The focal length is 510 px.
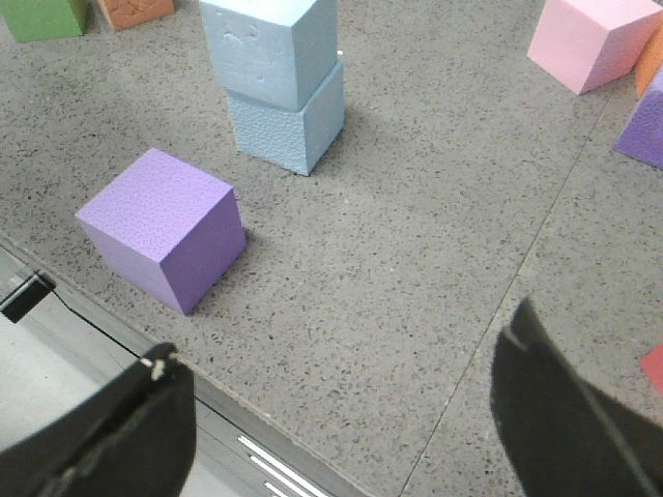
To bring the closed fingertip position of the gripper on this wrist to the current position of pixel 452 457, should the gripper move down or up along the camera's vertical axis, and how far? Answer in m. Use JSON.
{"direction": "down", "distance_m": 0.079}

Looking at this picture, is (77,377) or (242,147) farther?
(77,377)

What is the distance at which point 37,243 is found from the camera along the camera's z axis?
1.100 feet

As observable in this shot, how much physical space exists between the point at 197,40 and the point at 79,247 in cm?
22.9

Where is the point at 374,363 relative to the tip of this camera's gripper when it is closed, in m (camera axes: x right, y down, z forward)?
(0.023, 0.040, 0.170)

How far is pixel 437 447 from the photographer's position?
0.261 metres

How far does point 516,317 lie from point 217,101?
1.129 ft

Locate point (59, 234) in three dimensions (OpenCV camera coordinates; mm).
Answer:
(-177, -1, 340)

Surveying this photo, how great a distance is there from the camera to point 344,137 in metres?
0.392

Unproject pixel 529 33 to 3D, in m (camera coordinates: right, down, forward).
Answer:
(0.184, -0.185, 0.469)

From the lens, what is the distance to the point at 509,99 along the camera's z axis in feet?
1.363

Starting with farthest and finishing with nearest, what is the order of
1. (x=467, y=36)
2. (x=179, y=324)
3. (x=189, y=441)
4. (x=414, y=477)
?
(x=467, y=36) → (x=179, y=324) → (x=414, y=477) → (x=189, y=441)

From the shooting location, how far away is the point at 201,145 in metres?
0.387

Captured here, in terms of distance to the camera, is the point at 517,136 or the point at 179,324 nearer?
the point at 179,324

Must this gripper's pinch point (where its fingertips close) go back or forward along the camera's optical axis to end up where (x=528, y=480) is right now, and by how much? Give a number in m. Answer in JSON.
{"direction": "back", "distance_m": 0.019}

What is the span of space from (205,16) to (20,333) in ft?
4.019

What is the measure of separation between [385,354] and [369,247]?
2.89 inches

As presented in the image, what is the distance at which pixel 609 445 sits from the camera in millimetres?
71

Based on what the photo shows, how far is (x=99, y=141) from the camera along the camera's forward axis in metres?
0.389

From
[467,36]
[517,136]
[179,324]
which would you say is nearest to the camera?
[179,324]

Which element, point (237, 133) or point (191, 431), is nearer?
point (191, 431)

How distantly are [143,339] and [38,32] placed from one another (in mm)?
326

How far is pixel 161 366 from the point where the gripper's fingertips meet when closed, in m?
0.040

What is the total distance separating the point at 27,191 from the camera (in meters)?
0.362

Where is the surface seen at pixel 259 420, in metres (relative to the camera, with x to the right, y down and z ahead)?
(-0.037, 0.099, 0.276)

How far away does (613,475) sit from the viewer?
0.223ft

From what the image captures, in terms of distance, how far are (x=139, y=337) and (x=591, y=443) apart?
0.276 metres
